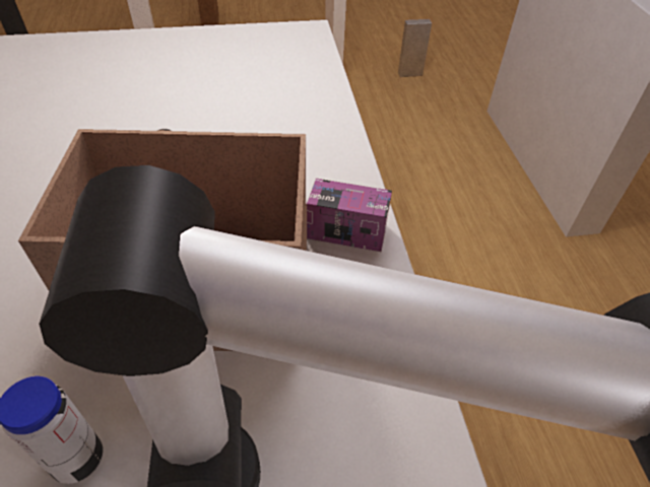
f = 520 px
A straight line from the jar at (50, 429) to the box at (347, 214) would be 0.478 meters long.
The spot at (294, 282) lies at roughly 0.294 meters from the camera.
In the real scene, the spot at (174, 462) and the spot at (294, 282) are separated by 0.286 meters, point to point.
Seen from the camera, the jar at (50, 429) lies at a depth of 0.509 meters.
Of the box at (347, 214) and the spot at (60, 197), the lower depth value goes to the spot at (60, 197).
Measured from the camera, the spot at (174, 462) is 0.481 meters away.
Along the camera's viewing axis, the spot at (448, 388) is 0.296 meters out.
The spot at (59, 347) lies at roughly 0.296 meters from the camera.
